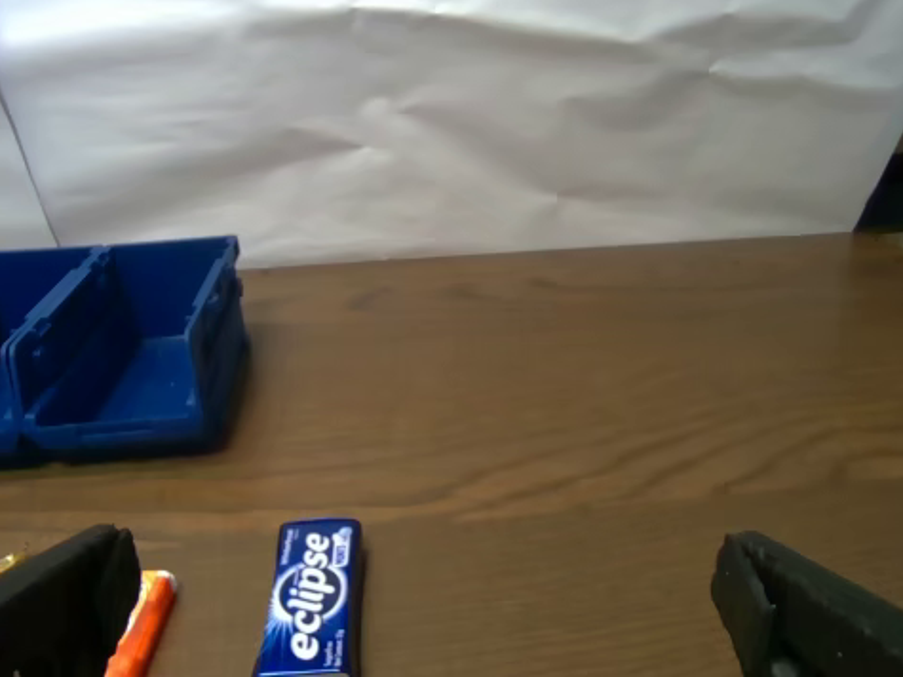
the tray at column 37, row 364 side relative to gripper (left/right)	left
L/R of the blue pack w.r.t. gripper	left
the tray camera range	35 cm
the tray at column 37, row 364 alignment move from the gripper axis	left: 23 cm, down: 10 cm
